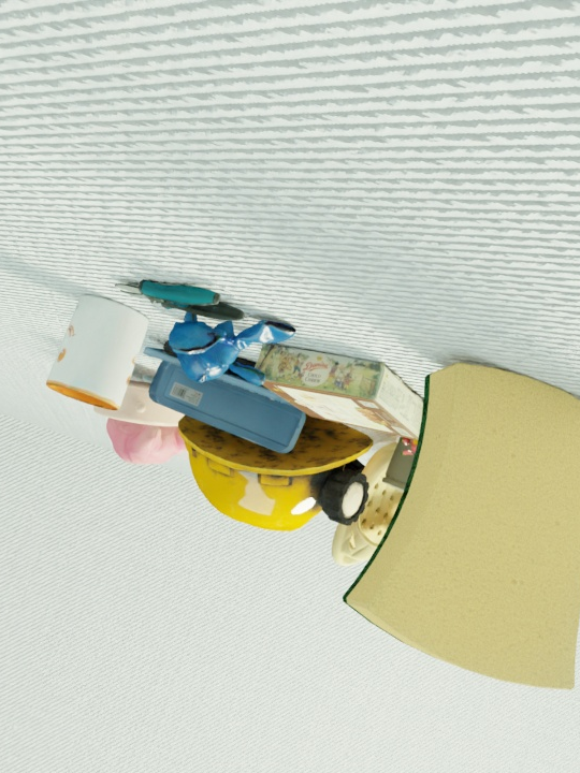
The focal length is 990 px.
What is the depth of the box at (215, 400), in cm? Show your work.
Edges: (144, 352), (305, 416)
Real span ~ 20.4 cm
Span in pixels = sqrt((305 - 144)**2 + (416 - 352)**2) = 173 px
Distance from the camera = focal length * real span / span in pixels = 990 * 20.4 / 173 = 116.7 cm
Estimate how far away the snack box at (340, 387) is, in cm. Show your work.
Edges: (256, 366), (422, 402)
Real span ~ 18.0 cm
Span in pixels = sqrt((422 - 256)**2 + (402 - 366)**2) = 170 px
Distance from the camera = focal length * real span / span in pixels = 990 * 18.0 / 170 = 104.8 cm
